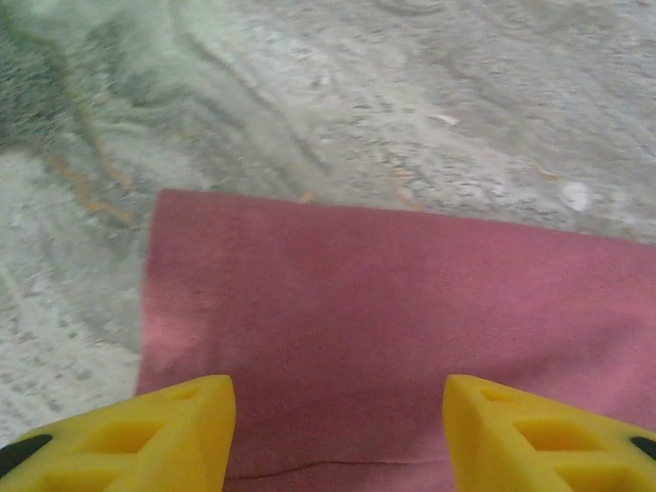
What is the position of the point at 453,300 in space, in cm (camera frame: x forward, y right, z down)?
(12.3, 3.7, 1.7)

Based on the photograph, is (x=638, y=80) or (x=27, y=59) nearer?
(x=27, y=59)

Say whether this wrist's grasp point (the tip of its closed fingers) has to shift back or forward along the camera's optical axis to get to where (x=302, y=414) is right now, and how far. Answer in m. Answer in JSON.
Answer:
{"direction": "forward", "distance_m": 0.021}

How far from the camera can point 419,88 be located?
0.131 m

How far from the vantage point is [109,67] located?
116 mm

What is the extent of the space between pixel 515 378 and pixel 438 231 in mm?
52

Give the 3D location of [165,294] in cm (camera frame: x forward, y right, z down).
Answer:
(11.2, -4.7, 1.3)

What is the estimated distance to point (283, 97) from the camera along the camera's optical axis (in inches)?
4.87

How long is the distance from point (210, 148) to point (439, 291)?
0.265ft

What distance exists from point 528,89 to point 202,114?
0.109m

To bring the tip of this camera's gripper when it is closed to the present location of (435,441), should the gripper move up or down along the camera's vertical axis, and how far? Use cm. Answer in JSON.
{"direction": "down", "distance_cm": 2.3}

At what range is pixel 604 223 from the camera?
0.139 meters

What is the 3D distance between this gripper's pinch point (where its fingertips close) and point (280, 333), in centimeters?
2.8

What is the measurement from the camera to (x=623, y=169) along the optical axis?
0.142 metres

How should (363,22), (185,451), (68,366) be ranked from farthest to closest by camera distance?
(363,22), (68,366), (185,451)

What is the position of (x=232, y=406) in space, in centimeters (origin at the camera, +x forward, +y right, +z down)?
(9.2, -2.3, 3.7)

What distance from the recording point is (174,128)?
0.385ft

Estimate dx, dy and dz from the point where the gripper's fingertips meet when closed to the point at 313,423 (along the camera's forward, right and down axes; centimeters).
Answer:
(2.1, -0.7, 1.5)

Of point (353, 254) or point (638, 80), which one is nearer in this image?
point (353, 254)

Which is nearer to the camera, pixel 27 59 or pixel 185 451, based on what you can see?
pixel 185 451

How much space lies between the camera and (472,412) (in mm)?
75

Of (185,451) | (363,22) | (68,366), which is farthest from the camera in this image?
(363,22)

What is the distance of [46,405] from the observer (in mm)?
106

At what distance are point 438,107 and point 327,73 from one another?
0.038m

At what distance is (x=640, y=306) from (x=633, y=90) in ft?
0.258

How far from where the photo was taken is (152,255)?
0.371 feet

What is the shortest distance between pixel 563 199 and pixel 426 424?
3.46 inches
